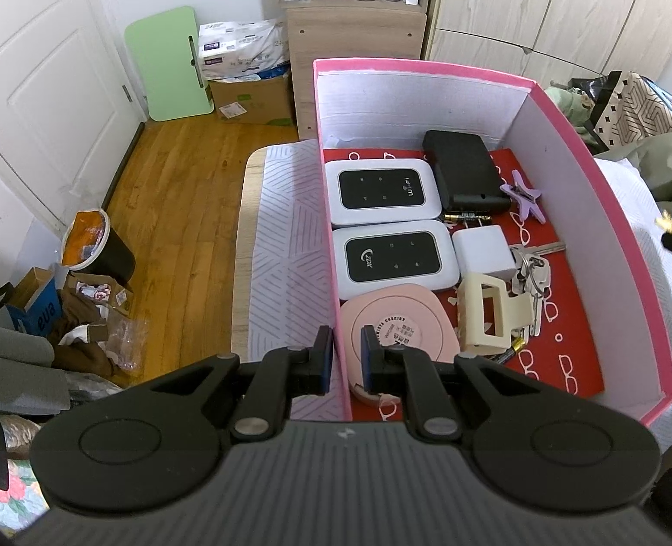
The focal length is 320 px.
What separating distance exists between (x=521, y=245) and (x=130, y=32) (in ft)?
5.070

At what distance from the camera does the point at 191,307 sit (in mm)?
928

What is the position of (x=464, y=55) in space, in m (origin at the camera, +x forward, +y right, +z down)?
(0.818, 0.422, -0.706)

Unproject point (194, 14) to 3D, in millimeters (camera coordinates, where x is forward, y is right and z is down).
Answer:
(875, -561, -1008)

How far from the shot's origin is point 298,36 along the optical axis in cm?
81.3

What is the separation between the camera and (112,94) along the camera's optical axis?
978mm

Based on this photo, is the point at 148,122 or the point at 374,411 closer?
the point at 374,411

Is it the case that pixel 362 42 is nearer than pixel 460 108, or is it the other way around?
pixel 460 108

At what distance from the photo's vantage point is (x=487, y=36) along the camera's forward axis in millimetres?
732

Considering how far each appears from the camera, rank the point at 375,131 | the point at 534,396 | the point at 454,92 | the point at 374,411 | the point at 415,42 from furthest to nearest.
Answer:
the point at 415,42 > the point at 375,131 > the point at 454,92 > the point at 374,411 > the point at 534,396

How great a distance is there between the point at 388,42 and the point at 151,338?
119.7cm

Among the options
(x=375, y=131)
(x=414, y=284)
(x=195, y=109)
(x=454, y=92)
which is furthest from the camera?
(x=195, y=109)

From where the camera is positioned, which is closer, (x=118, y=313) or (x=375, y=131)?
(x=375, y=131)

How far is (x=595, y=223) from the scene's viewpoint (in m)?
0.179

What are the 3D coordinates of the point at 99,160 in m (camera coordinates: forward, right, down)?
(0.989, -0.957, -0.441)

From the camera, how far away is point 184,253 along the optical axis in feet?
3.304

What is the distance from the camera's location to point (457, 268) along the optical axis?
22.5 cm

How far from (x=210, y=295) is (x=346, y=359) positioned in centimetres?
85.6

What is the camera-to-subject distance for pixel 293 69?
93.4cm

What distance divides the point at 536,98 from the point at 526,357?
0.220m

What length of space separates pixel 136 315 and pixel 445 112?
3.410ft

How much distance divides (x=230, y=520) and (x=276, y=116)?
137.8 centimetres

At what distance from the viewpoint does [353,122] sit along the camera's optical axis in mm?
263
